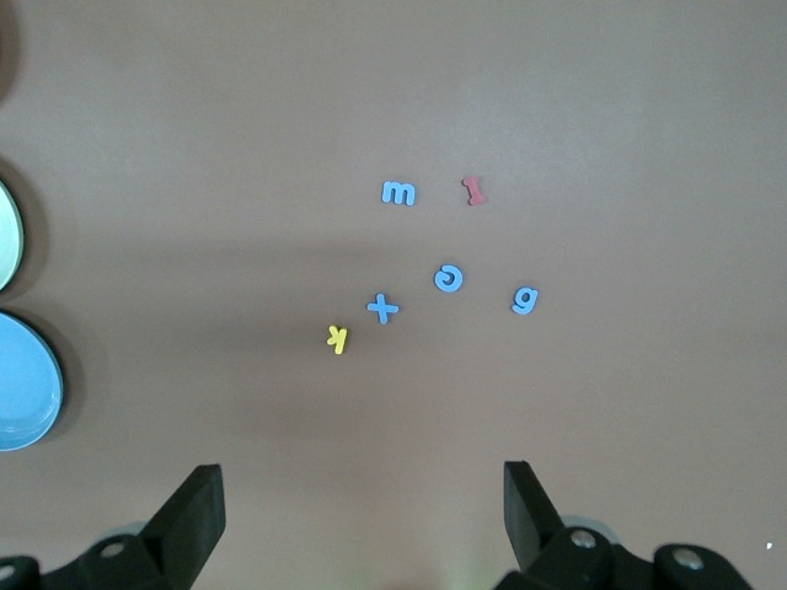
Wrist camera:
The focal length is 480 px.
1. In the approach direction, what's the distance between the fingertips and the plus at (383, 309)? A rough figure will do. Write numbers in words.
sixteen inches
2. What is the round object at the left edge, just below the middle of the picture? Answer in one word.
Plate
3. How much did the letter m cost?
Can't tell from the photo.
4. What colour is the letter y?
The letter y is yellow.
